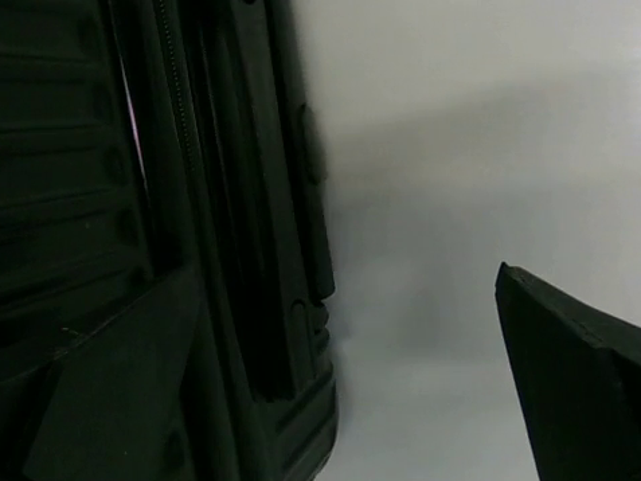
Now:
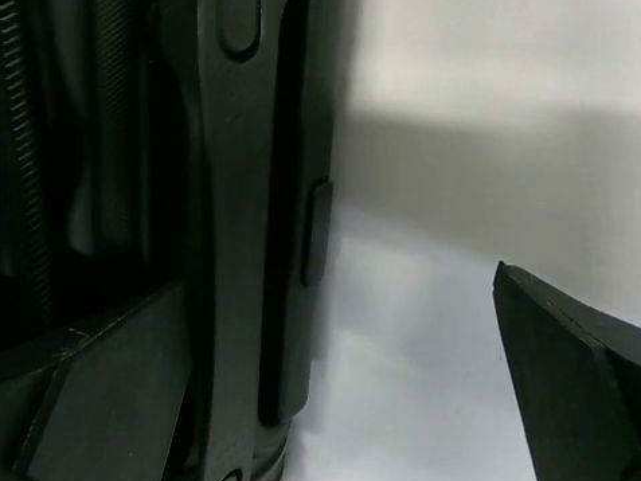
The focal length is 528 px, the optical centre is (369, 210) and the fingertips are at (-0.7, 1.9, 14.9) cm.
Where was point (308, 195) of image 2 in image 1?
[297, 111]
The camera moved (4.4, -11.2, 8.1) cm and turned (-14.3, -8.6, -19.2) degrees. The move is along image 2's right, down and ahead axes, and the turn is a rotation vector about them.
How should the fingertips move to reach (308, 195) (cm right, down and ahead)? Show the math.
In image 1: (297, 111)
Lens distortion: small
Corrected for the turn = (297, 111) rotated by (14.3, 8.6, 19.2) degrees = (436, -39)
Disparity in y = -39 − 195 = -234 px
Pixels from centre = -39 − 210 = -249 px
Depth = (focal length × move down − pixels from centre × move ahead) / disparity = (528 × (-11.2) − (-249) × 8.1) / (-234) = (-5913.6 − (-2016.9)) / (-234) = -3896.7 / (-234) = 16.7 cm
Right of the camera = (x − centre x) × depth / focal length = (308 − 369) × 16.7 / 528 = -1.9 cm
Down from the camera = (y − centre y) × depth / focal length = (195 − 210) × 16.7 / 528 = -0.5 cm
From the fingertips = (right, down, depth) − fingertips = (-1.9, -0.5, 16.7) − (-0.7, 1.9, 14.9) = (-1.2, -2.4, 1.8) cm
Between the fingers? no
